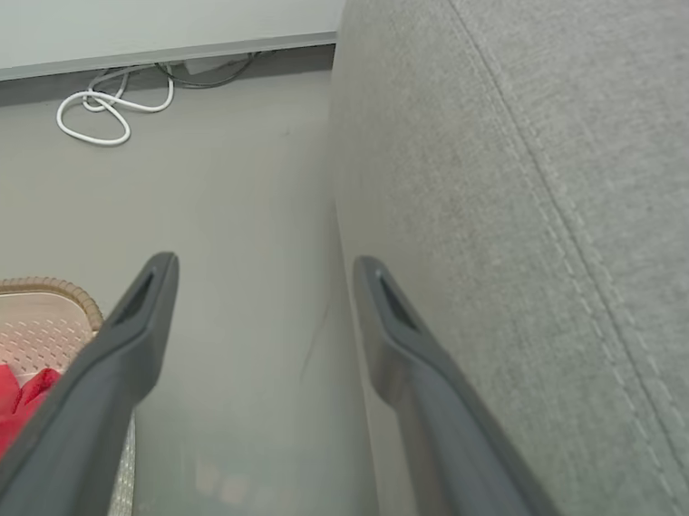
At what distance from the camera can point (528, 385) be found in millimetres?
145

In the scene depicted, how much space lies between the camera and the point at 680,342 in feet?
0.411

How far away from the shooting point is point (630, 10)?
0.611 feet

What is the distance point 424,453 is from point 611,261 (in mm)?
101

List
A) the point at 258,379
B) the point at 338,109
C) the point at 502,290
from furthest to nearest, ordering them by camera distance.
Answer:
1. the point at 258,379
2. the point at 338,109
3. the point at 502,290

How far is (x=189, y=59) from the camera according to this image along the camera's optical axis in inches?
27.06

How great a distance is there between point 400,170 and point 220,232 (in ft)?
1.204

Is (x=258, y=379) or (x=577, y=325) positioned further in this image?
(x=258, y=379)

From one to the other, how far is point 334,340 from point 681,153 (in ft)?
1.221

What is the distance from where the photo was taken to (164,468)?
0.394 meters

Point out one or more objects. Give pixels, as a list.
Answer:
- white cable (100,109)

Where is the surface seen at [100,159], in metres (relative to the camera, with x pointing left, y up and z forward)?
(0.358, 0.145, 0.598)

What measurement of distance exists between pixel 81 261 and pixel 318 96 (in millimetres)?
436

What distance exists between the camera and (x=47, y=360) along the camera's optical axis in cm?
38.2

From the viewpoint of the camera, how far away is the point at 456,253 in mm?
181

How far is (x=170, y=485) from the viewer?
1.270 ft

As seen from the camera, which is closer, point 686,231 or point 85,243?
point 686,231

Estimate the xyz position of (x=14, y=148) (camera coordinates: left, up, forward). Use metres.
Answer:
(0.507, 0.171, 0.600)
